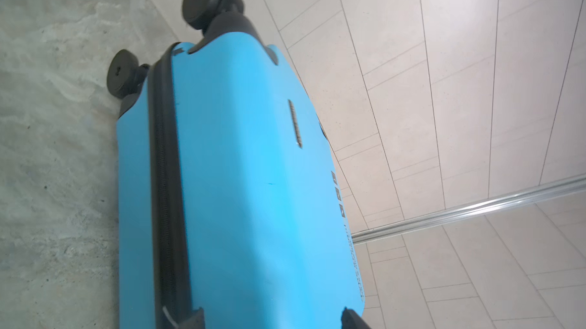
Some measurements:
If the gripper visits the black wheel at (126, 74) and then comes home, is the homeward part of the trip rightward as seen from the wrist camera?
Yes

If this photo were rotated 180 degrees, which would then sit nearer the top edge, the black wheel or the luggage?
The luggage

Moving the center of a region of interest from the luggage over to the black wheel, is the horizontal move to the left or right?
Left

